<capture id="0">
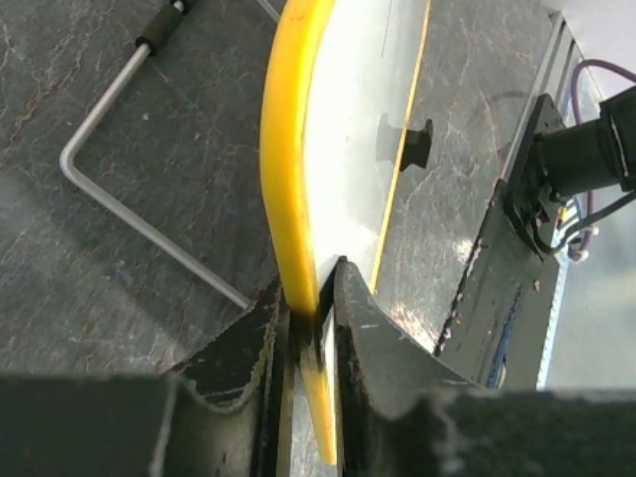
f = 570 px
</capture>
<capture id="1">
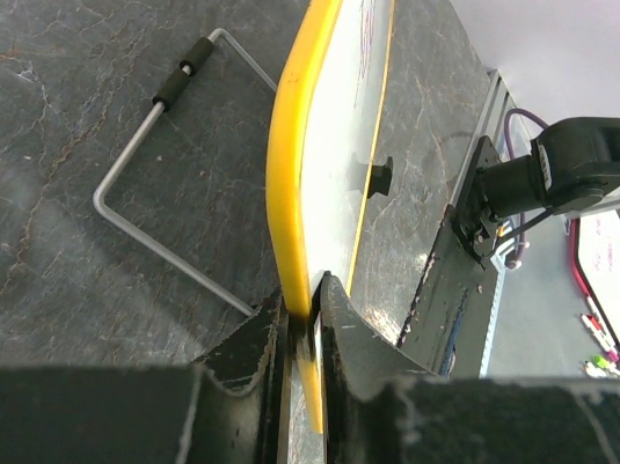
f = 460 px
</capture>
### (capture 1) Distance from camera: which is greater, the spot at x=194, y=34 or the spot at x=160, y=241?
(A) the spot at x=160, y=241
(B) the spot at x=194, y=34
B

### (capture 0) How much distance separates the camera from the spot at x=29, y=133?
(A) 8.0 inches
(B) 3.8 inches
A

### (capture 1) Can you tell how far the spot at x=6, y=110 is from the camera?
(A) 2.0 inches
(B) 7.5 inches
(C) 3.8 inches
B

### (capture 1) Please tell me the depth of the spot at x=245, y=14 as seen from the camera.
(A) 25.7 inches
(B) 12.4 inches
B

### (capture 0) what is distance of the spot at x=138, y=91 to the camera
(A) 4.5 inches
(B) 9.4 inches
B

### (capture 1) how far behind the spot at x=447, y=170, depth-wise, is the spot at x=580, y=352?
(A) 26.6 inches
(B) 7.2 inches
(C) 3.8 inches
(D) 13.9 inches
B

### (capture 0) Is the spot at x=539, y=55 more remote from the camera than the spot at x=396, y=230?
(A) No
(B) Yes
B

